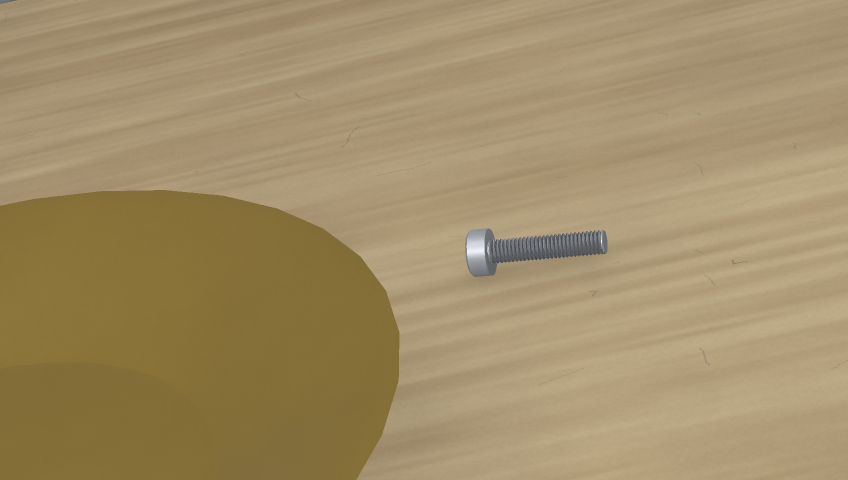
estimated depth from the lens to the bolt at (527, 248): 46 cm.
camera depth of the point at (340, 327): 43 cm.
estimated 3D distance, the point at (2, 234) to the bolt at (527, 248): 11 cm.
